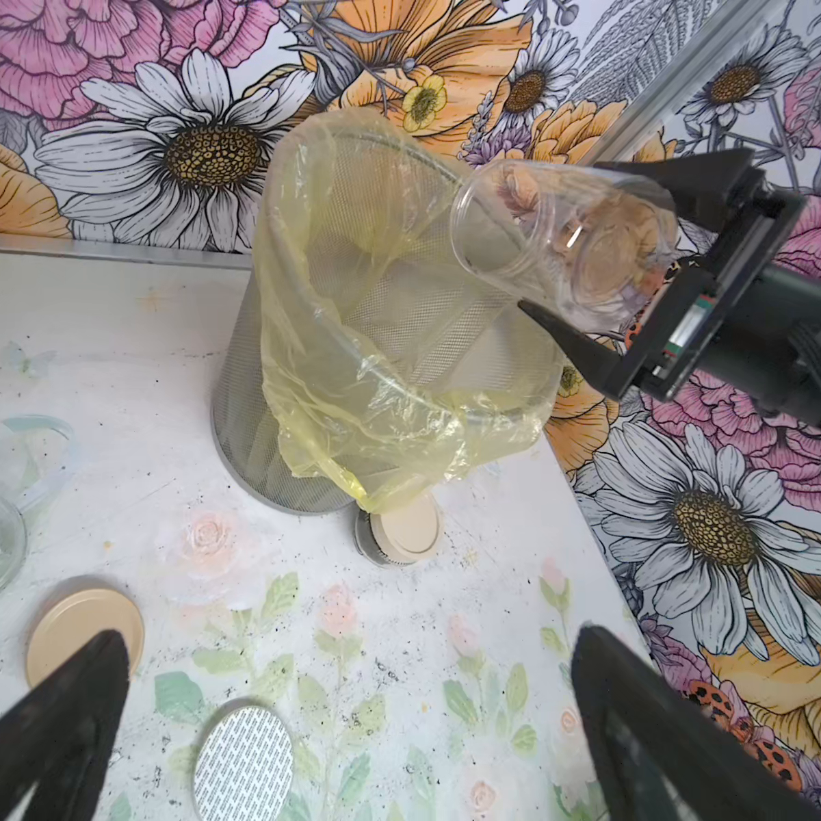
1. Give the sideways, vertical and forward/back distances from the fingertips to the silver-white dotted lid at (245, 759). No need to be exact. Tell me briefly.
Go 9 centimeters left, 33 centimeters down and 15 centimeters forward.
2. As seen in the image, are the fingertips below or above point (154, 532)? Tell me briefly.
In the image, the fingertips are below point (154, 532).
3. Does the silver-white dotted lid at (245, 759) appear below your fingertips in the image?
Yes.
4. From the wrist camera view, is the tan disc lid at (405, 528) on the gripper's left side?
No
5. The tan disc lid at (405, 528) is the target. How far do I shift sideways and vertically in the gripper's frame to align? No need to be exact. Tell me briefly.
Shift 5 centimeters right and 23 centimeters down.
